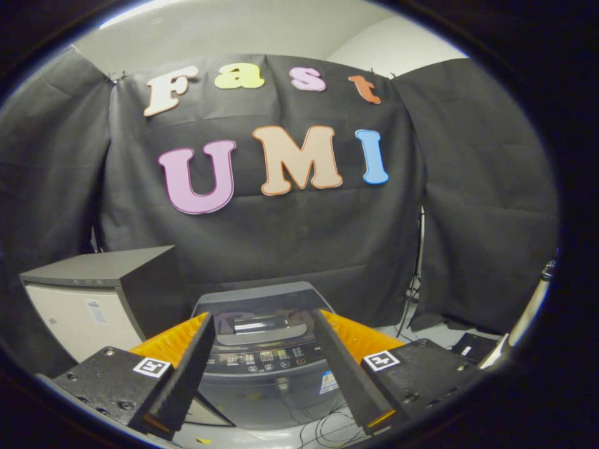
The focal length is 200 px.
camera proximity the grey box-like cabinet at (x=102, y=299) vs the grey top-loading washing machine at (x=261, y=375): The grey box-like cabinet
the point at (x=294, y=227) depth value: 771 millimeters
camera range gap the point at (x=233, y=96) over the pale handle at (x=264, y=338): 277 millimeters
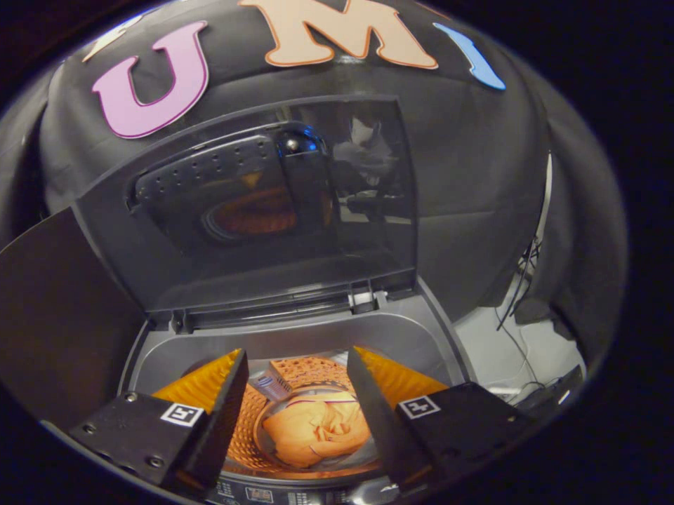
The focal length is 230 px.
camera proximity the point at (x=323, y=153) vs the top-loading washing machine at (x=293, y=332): The point at (x=323, y=153)
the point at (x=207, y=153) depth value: 151 millimeters
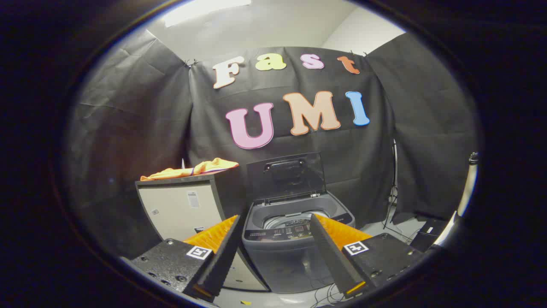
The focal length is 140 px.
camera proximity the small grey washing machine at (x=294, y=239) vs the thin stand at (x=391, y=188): The small grey washing machine
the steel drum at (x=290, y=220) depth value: 443 millimeters
